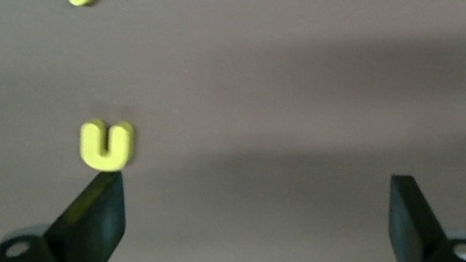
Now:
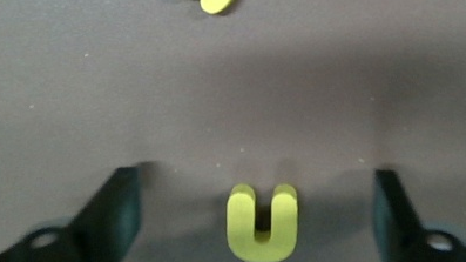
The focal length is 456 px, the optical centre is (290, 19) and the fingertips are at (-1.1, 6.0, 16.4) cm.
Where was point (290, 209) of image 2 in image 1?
[122, 135]
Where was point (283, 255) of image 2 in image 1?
[119, 163]
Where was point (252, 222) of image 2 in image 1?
[98, 143]
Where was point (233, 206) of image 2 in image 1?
[84, 132]
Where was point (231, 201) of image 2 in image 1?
[83, 129]
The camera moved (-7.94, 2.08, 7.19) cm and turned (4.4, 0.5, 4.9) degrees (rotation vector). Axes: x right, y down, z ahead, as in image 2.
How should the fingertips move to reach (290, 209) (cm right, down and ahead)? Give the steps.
In image 1: (122, 135)
Lens distortion: small
Corrected for the turn = (122, 135) rotated by (-4.4, -0.5, -4.9) degrees = (126, 188)
Parallax in x = 126 - 290 = -164 px
Pixels from centre = 126 - 290 = -164 px
Depth = (focal length * move right - pixels from centre * move ahead) / parallax = (456 * (-7.94) - (-164) * 7.19) / (-164) = (-3620.64 - (-1179.16)) / (-164) = -2441.48 / (-164) = 14.9 cm
Right of the camera = (x - centre x) * depth / focal length = (290 - 290) * 14.9 / 456 = 0.0 cm
Down from the camera = (y - centre y) * depth / focal length = (209 - 19) * 14.9 / 456 = 6.2 cm
From the fingertips = (right, down, depth) - fingertips = (0.0, 6.2, 14.9) - (-1.1, 6.0, 16.4) = (1.1, 0.2, -1.5) cm
Would the fingertips close on that exact spot? yes
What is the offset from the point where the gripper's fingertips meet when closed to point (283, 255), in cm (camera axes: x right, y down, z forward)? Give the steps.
In image 1: (119, 163)
Lens distortion: small
Corrected for the turn = (119, 163) rotated by (-4.4, -0.5, -4.9) degrees = (124, 218)
Parallax in x = 124 - 283 = -159 px
Pixels from centre = 124 - 290 = -166 px
Depth = (focal length * move right - pixels from centre * move ahead) / parallax = (456 * (-7.94) - (-166) * 7.19) / (-159) = (-3620.64 - (-1193.54)) / (-159) = -2427.1 / (-159) = 15.3 cm
Right of the camera = (x - centre x) * depth / focal length = (283 - 290) * 15.3 / 456 = -0.2 cm
Down from the camera = (y - centre y) * depth / focal length = (255 - 19) * 15.3 / 456 = 7.9 cm
From the fingertips = (right, down, depth) - fingertips = (-0.2, 7.9, 15.3) - (-1.1, 6.0, 16.4) = (0.9, 1.9, -1.1) cm
Would the fingertips close on that exact spot? no
